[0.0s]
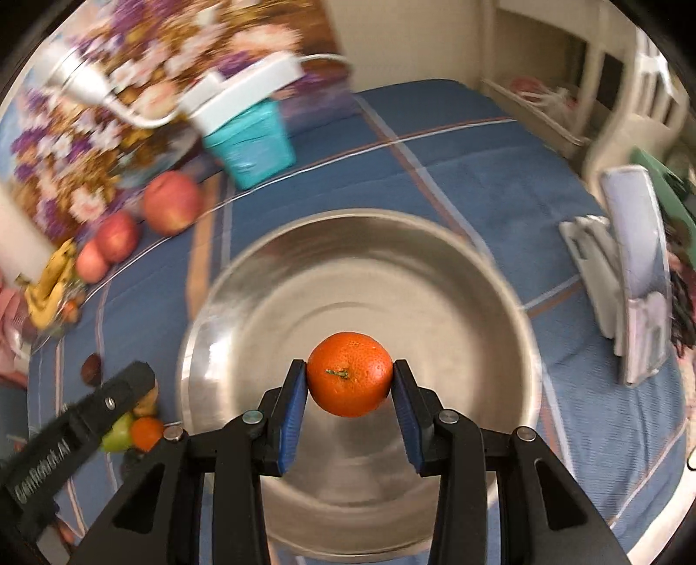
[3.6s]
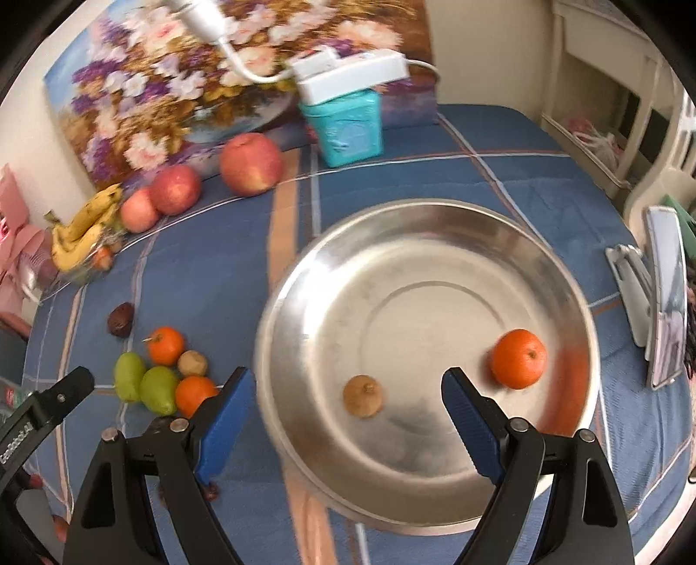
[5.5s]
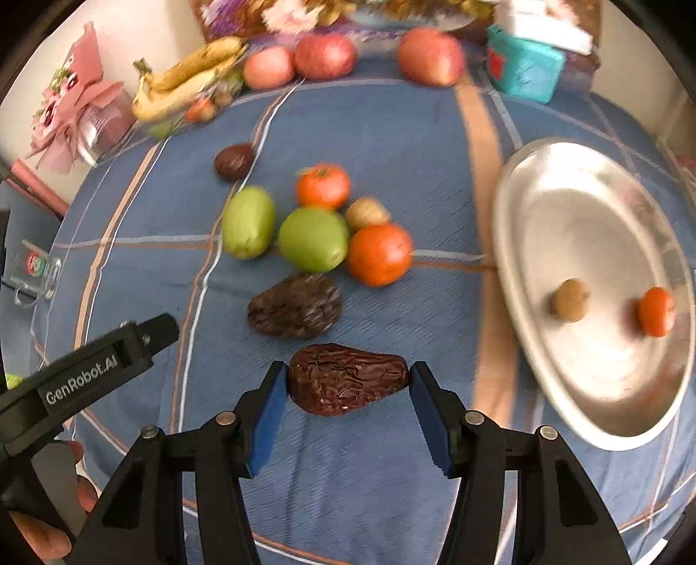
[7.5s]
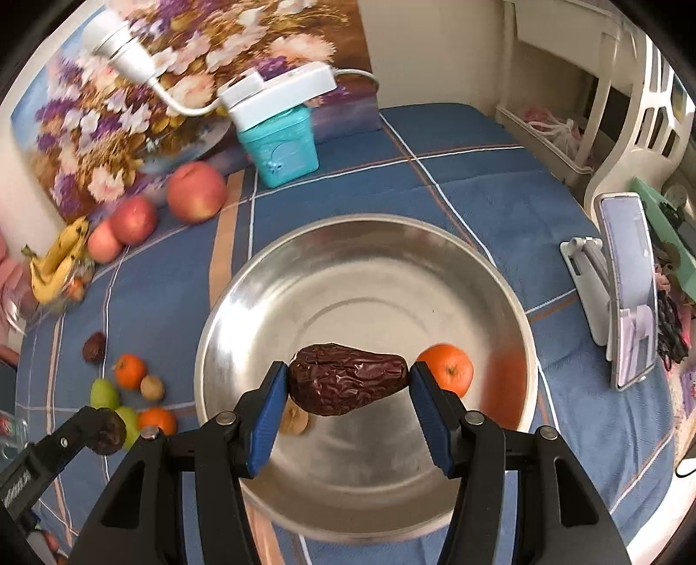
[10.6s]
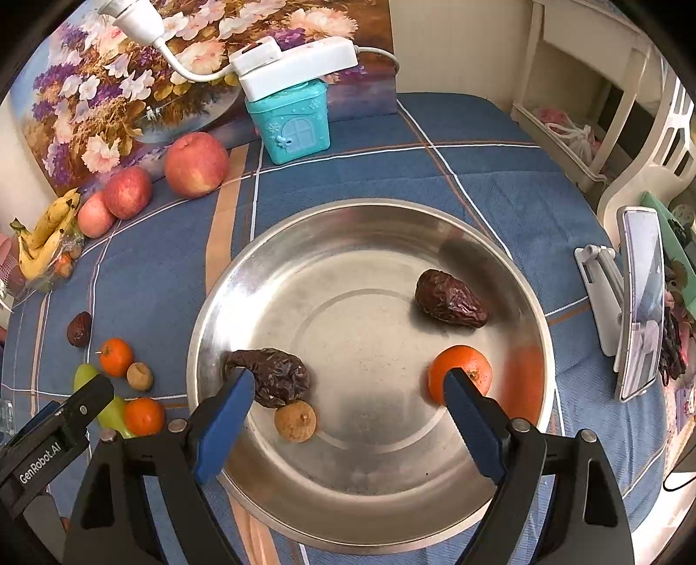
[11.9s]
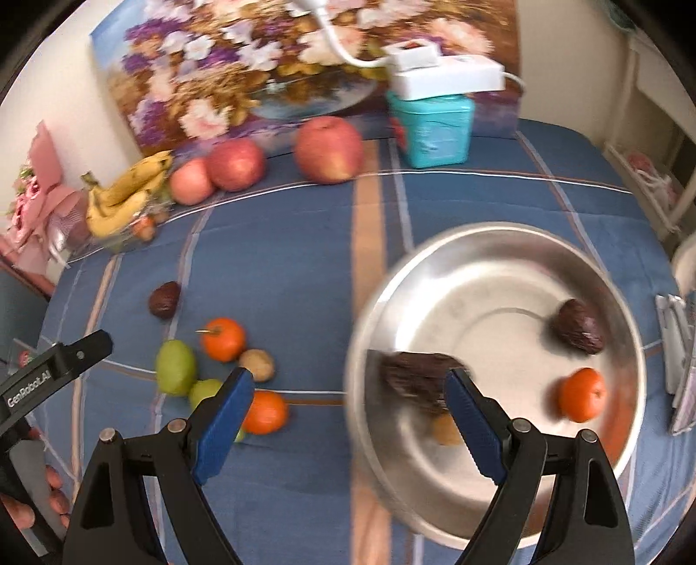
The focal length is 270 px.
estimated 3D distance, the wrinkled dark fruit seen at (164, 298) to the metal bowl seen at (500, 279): 12.0 inches
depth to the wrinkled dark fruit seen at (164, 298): 8.7 inches
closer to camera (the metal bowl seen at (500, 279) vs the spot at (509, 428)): the spot at (509, 428)
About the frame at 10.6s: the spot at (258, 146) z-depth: 11.2 inches
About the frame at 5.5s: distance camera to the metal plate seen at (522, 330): 4.1 inches
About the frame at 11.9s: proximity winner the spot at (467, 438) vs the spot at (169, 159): the spot at (467, 438)
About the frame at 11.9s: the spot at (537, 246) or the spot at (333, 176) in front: the spot at (537, 246)
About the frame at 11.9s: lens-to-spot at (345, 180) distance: 10.2 inches
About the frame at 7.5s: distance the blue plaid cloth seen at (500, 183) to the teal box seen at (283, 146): 9.5 inches
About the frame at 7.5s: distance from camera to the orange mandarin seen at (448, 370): 5.5 inches
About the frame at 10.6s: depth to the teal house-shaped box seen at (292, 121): 8.5 inches
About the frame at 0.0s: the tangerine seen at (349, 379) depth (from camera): 4.1 inches
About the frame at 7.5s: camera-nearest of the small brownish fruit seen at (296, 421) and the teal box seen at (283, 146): the small brownish fruit
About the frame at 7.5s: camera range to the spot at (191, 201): 9.7 inches
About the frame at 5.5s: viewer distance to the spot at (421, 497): 4.4 inches
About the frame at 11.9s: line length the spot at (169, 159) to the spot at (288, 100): 7.6 inches
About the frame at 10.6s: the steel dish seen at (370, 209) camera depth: 7.2 inches
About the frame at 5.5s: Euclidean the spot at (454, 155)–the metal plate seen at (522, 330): 5.5 inches
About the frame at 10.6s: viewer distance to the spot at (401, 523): 4.3 inches
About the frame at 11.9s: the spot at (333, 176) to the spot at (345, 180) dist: 0.6 inches
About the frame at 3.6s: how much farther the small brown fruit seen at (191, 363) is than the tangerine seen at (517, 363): 1.9 inches
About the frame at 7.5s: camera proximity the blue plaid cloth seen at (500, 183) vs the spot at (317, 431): the spot at (317, 431)
